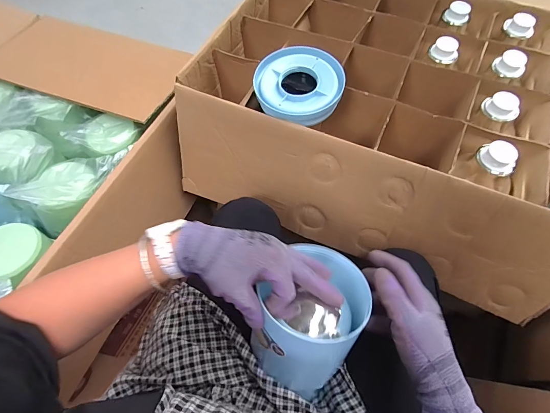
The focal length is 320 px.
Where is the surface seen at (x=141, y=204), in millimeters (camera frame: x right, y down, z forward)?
(-247, -4, 606)

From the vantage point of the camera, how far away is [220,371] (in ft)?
1.421

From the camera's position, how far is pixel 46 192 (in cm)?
49.9

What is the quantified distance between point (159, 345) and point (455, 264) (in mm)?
477

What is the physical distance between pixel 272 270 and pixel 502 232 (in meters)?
0.353

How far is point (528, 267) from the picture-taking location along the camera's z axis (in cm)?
47.1

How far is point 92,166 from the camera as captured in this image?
0.556 meters

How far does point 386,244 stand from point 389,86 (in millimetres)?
312

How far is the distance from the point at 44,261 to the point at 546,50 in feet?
3.070

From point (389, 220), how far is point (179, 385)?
1.272ft

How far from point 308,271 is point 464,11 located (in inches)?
24.14

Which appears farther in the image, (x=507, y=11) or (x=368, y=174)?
(x=507, y=11)

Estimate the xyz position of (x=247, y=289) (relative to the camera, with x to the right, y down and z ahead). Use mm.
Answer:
(-28, 86, 336)

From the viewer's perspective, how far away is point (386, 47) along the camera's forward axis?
67.3 cm

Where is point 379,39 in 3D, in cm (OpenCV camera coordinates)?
(21.9, -34.7, 67.0)

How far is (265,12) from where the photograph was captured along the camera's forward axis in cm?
74.5

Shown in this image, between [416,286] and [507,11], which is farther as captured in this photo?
[507,11]

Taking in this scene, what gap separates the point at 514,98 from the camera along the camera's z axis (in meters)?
0.497

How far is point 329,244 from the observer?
1.997ft

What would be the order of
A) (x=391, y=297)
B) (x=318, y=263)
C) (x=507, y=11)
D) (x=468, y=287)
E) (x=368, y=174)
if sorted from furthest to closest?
(x=507, y=11) > (x=468, y=287) > (x=368, y=174) > (x=318, y=263) > (x=391, y=297)

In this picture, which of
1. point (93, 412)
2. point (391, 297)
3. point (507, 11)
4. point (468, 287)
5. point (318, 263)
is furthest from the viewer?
point (507, 11)

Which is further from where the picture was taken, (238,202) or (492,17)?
(492,17)

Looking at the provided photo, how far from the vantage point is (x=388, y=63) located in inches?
23.79
